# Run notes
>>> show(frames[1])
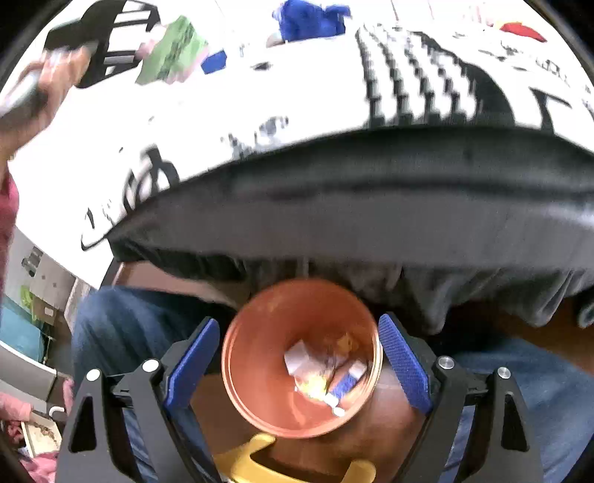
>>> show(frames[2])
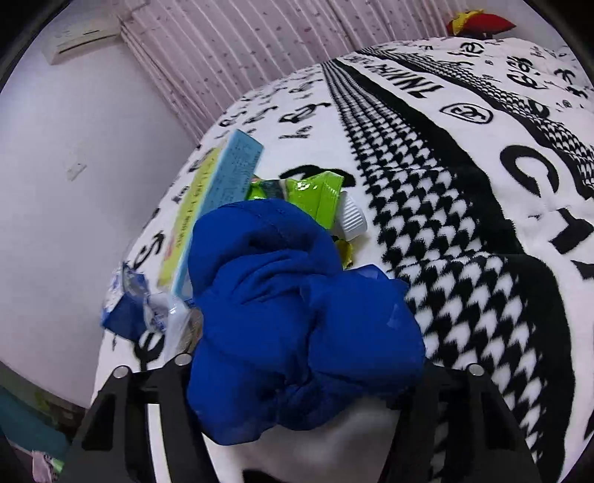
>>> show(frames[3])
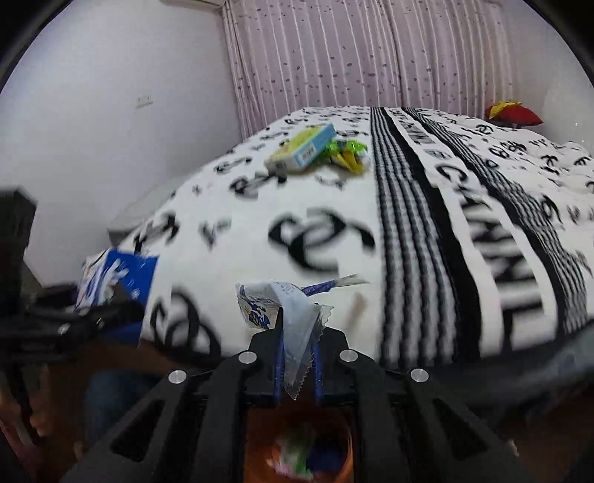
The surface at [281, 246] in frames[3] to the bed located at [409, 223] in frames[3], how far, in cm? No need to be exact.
15
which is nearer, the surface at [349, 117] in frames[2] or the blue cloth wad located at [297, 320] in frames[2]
blue cloth wad located at [297, 320] in frames[2]
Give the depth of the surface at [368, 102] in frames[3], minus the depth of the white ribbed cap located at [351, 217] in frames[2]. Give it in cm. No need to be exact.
165
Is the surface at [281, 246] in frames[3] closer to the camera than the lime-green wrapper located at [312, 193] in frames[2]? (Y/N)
N
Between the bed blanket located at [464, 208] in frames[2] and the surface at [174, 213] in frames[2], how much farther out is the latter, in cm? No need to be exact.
24
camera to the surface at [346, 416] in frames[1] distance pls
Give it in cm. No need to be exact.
23
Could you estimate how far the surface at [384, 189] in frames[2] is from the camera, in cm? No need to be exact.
17
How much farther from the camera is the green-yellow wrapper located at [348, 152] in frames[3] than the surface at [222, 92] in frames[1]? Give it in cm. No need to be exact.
21
